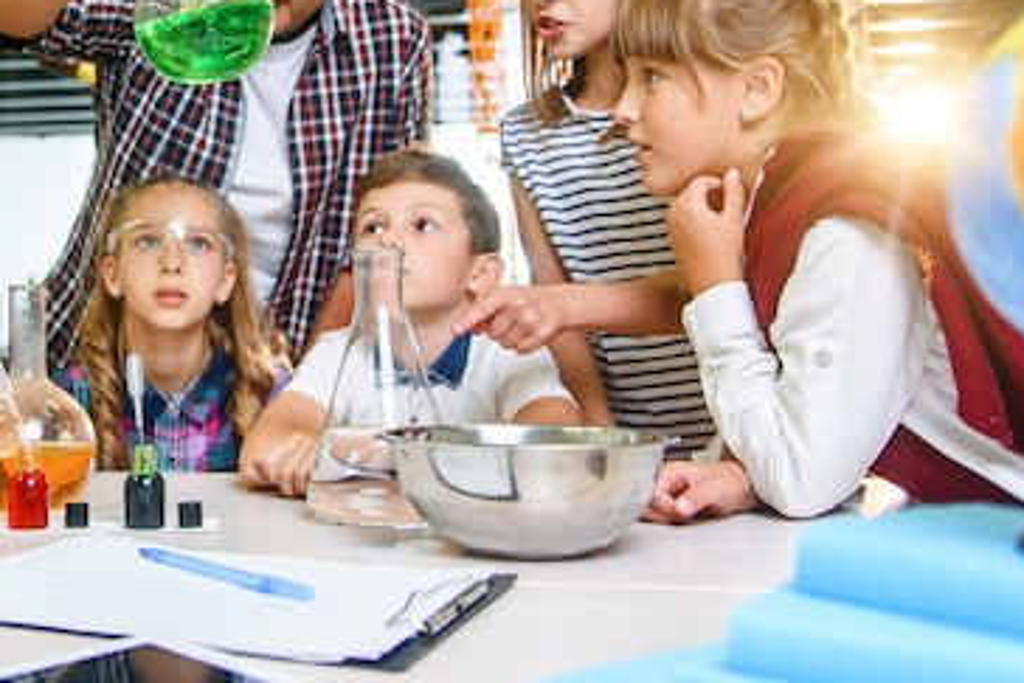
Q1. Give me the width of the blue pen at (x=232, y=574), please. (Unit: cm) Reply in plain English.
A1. That'd be about 1 cm.

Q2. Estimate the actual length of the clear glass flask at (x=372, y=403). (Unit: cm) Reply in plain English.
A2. My estimate is 20 cm.

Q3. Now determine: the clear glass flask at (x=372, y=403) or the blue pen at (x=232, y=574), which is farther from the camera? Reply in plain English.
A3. The farther one is the clear glass flask.

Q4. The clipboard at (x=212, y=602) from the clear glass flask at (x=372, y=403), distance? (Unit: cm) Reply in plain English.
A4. The distance is about 33 cm.

